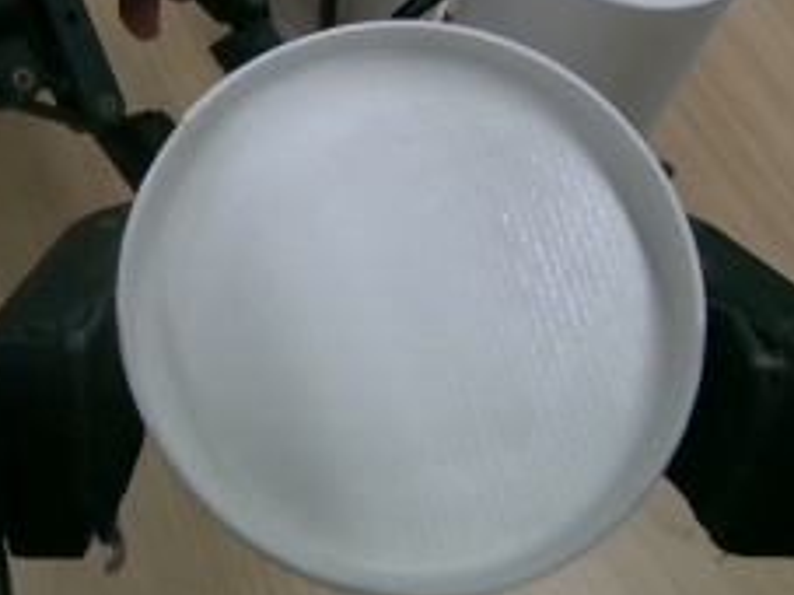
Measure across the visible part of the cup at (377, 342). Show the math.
Real span ≈ 5.6 cm
Edge pixels: (209, 510), (610, 110)
Span in the image = √((610 - 209)² + (510 - 110)²) = 566 px
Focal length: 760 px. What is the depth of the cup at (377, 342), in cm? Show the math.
Depth = focal length × real span / span in the image = 760 × 5.6 / 566 = 7.5 cm
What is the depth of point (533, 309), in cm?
7.6
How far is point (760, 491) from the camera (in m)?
0.07
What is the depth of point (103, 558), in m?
0.29
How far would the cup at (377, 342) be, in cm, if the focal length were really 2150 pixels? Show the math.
Depth = focal length × real span / span in the image = 2150 × 5.6 / 566 = 21.3 cm
